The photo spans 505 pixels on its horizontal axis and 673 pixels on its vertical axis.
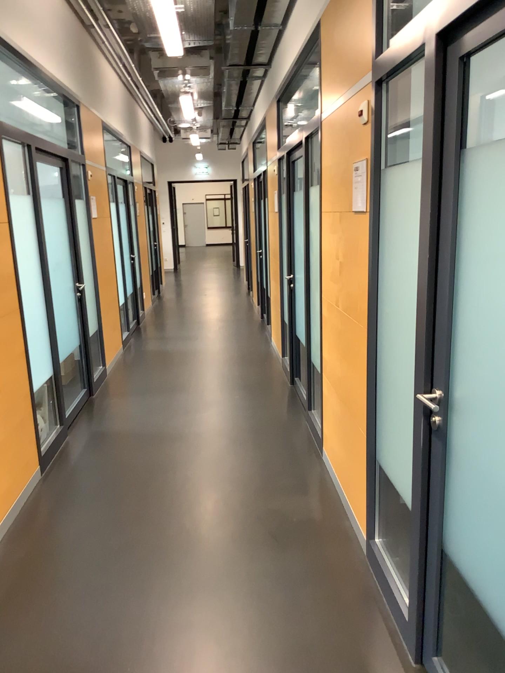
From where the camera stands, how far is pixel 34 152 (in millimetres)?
3928

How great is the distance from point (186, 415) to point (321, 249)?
2.05 metres

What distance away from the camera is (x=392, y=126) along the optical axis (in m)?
2.07

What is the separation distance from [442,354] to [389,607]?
1.18 m

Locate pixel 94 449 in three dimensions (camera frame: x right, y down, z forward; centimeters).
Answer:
(-109, 84, 388)

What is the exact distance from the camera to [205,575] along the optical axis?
251 centimetres

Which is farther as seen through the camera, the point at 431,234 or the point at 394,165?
the point at 394,165

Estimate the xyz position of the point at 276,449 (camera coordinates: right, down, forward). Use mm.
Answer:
(168, 816, 3785)

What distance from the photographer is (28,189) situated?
3809 mm

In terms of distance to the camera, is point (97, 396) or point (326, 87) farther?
point (97, 396)

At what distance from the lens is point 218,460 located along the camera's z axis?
12.0 feet

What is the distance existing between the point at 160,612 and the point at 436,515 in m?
1.23

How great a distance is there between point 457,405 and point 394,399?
0.44m

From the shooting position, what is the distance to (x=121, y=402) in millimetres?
4820

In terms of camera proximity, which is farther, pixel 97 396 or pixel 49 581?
pixel 97 396

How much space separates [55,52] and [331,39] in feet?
9.04

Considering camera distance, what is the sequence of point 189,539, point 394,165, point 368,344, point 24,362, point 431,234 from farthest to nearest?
point 24,362 → point 189,539 → point 368,344 → point 394,165 → point 431,234

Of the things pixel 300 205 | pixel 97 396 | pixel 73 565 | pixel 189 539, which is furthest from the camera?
pixel 97 396

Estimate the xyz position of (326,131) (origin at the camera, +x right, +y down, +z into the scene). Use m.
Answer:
(0.36, -0.96, 2.72)

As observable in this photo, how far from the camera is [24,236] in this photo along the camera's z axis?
143 inches

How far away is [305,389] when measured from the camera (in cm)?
488

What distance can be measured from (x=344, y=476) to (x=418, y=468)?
1284mm

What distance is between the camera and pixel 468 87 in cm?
252
